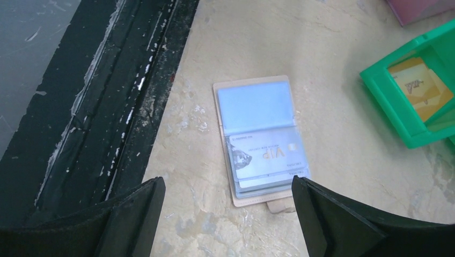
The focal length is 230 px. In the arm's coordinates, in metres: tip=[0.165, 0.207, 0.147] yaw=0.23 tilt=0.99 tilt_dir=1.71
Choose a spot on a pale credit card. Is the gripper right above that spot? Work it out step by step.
Pale credit card: at (265, 157)
Spot straight below the gripper: (212, 189)
Error right in the image ≈ 0.063 m
Error up in the image ≈ 0.038 m
Image right, in the arm's axes = (cos(yaw), sin(yaw)) = (cos(0.23), sin(0.23)) = (0.974, 0.228)
Image up, in the arm's axes = (-sin(yaw), cos(yaw)) = (-0.228, 0.974)
Move = error right × image right + error up × image up = 0.063 × (0.974, 0.228) + 0.038 × (-0.228, 0.974) = (0.053, 0.051) m
Goal = tip + move = (0.165, 0.207) + (0.053, 0.051) = (0.218, 0.258) m
Length of the move = √(0.053² + 0.051²) = 0.074 m
Lined up (within 0.02 m)? 0.074 ≥ 0.02, so no
